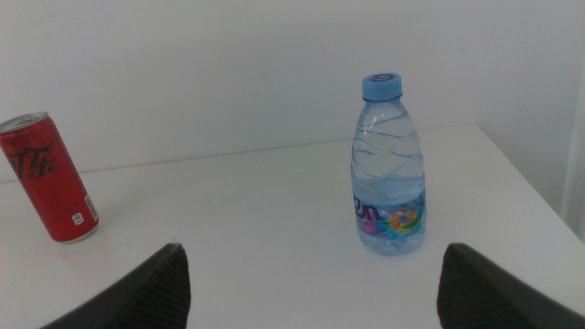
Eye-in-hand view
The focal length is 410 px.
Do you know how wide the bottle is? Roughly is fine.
6 cm.
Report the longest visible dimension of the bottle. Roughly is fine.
16 cm.
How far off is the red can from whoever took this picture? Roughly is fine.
44 cm.
